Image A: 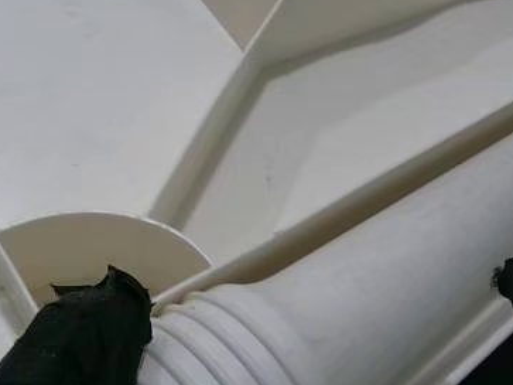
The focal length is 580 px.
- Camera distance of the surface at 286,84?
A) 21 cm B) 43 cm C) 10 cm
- A) 21 cm
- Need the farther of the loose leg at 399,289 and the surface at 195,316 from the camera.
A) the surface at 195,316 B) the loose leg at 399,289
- B) the loose leg at 399,289
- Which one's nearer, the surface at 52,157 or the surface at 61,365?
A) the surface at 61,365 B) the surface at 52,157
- A) the surface at 61,365
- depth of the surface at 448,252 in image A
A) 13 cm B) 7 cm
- A) 13 cm
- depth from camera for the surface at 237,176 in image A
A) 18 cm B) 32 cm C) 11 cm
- A) 18 cm
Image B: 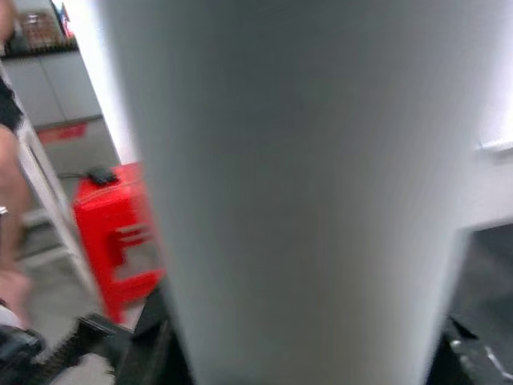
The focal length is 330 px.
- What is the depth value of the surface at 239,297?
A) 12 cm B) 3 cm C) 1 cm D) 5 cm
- D) 5 cm
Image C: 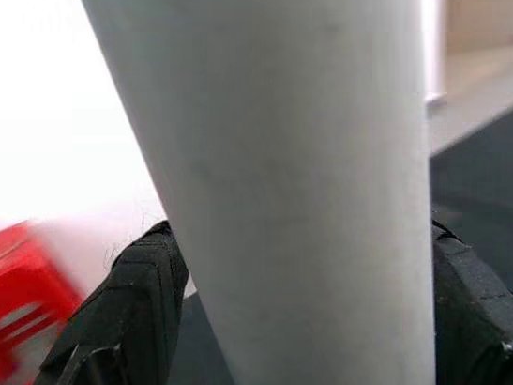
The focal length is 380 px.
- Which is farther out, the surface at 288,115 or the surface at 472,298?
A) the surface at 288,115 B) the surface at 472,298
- B) the surface at 472,298
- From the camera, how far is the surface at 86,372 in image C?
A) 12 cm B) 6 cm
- B) 6 cm
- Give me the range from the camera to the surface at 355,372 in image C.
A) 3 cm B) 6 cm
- B) 6 cm
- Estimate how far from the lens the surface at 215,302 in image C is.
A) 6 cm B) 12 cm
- A) 6 cm
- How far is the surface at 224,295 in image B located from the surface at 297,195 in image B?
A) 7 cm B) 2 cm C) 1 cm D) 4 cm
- B) 2 cm
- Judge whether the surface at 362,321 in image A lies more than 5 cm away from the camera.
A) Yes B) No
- A) Yes
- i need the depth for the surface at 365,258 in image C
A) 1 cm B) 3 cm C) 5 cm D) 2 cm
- C) 5 cm
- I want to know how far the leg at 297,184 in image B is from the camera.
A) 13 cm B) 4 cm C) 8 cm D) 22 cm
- B) 4 cm
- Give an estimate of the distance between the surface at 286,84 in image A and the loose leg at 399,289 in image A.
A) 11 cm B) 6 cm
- A) 11 cm
